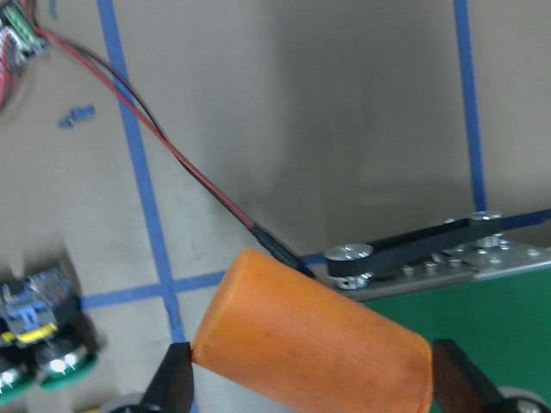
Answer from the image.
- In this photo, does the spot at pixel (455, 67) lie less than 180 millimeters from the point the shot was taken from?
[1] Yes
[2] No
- 2
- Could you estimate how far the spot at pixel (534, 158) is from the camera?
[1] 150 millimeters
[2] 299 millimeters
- 2
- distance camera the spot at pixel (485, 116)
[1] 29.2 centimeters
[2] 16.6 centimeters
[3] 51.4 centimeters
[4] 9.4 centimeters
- 1
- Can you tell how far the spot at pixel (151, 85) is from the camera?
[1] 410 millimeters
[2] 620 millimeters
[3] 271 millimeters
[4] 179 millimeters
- 3
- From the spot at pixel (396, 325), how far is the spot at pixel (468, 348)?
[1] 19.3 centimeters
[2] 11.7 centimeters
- 2
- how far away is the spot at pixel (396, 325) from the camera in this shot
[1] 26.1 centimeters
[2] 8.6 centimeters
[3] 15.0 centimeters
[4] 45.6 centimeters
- 3
